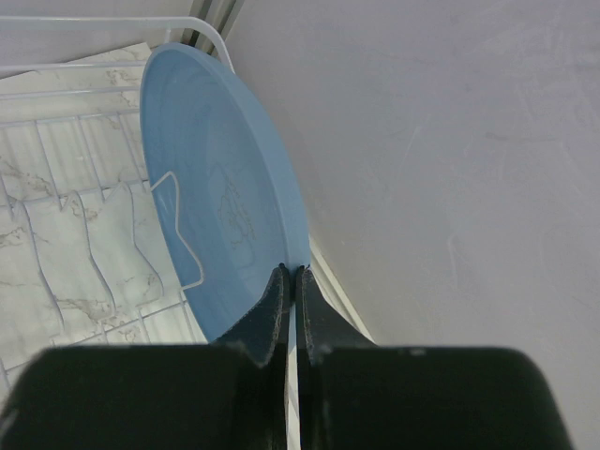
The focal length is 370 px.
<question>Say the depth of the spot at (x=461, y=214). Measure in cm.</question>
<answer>28</answer>
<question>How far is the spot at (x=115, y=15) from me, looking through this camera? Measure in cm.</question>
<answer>30</answer>
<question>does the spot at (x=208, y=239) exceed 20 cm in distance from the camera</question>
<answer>yes</answer>
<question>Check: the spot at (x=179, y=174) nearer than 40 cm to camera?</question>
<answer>yes</answer>
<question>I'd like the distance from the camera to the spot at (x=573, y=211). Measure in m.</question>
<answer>0.22</answer>
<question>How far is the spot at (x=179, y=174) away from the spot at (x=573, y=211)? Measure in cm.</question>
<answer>25</answer>
